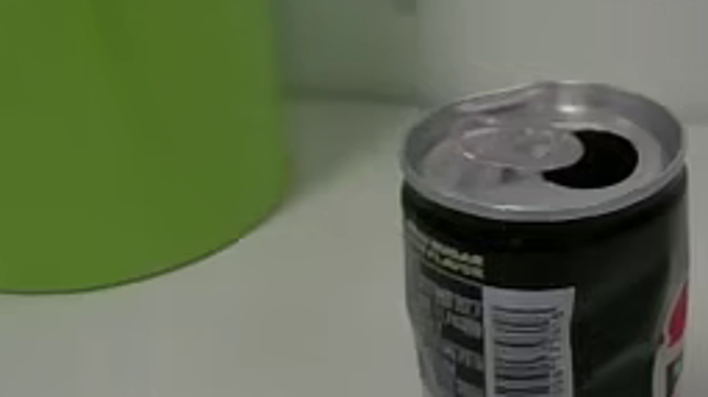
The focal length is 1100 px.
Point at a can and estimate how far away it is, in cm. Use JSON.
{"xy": [545, 267], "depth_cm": 18.9}
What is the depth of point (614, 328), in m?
0.197
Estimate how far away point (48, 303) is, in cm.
37.6
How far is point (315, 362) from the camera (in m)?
0.330
